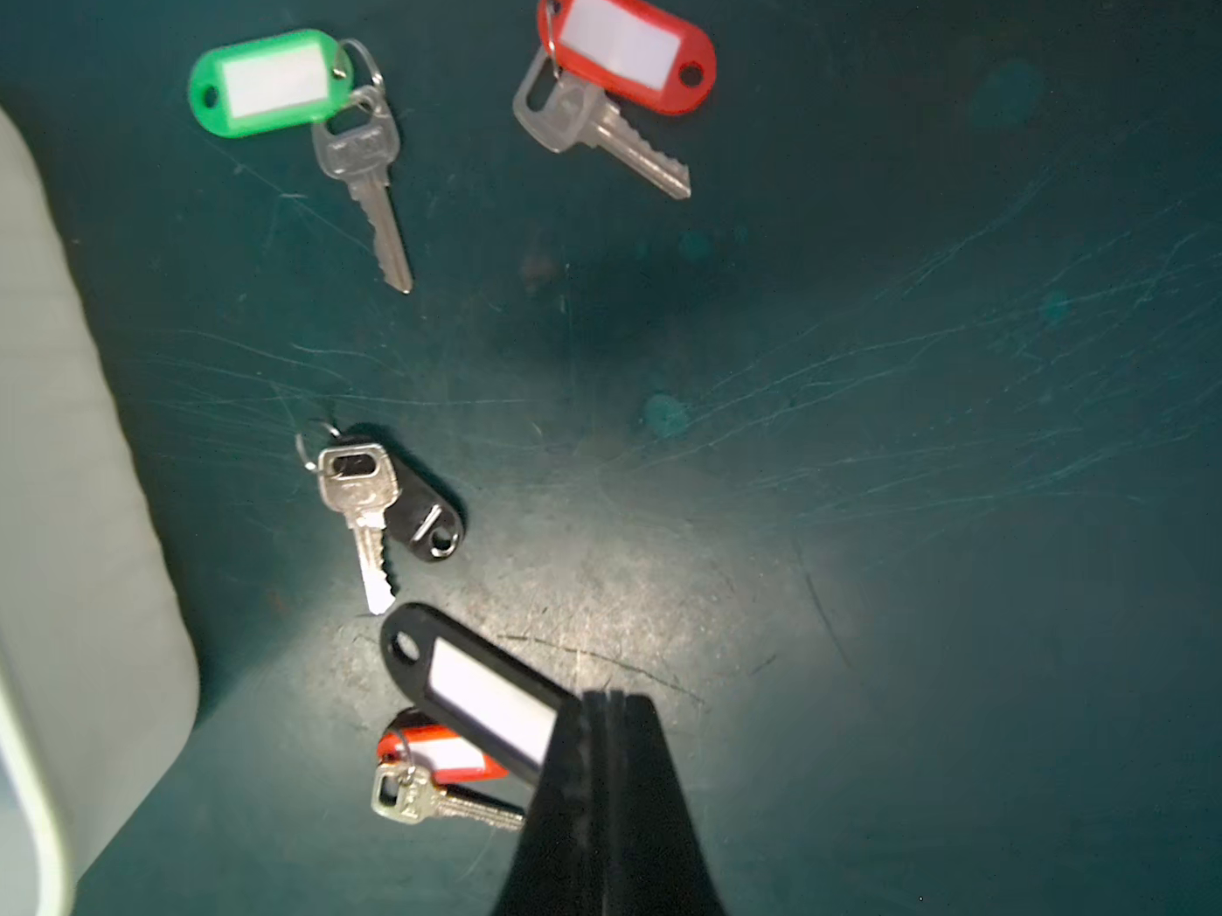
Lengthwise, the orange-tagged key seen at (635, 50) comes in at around 52 millimetres.
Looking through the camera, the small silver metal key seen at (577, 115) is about 165 millimetres away.
